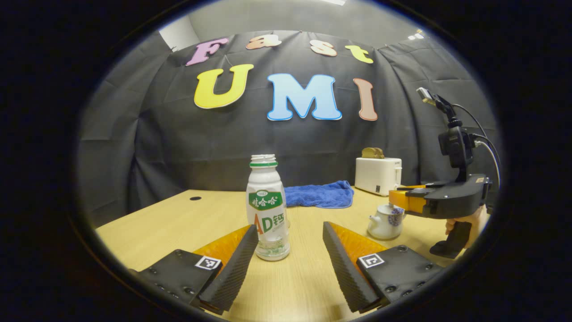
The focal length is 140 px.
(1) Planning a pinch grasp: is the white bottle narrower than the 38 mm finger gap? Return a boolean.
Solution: false
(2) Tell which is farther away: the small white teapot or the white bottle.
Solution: small white teapot
